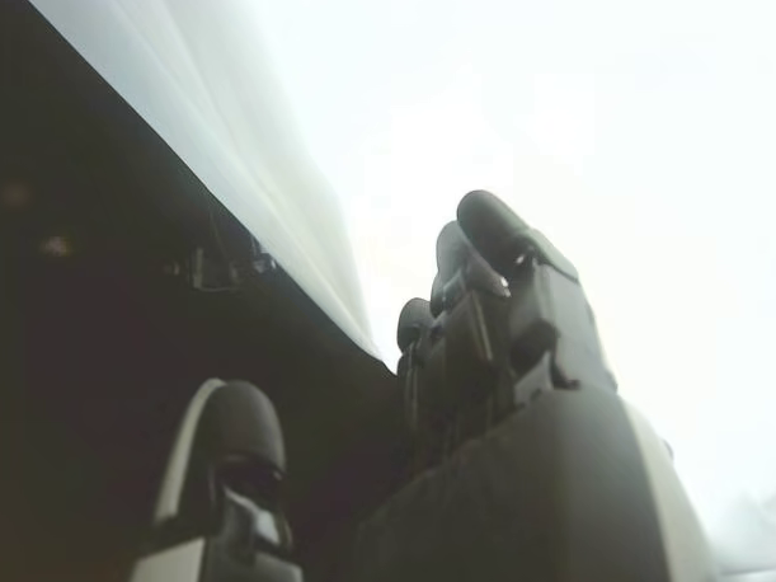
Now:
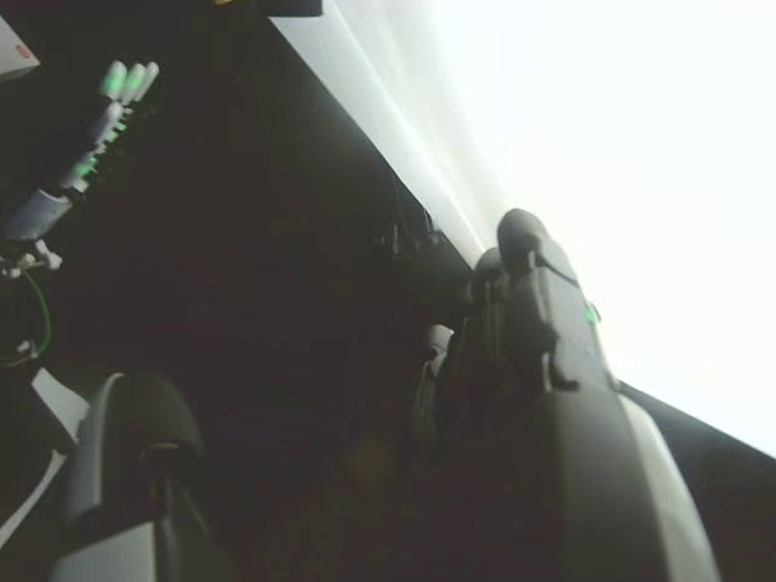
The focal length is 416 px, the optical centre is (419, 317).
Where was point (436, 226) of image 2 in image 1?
[263, 250]
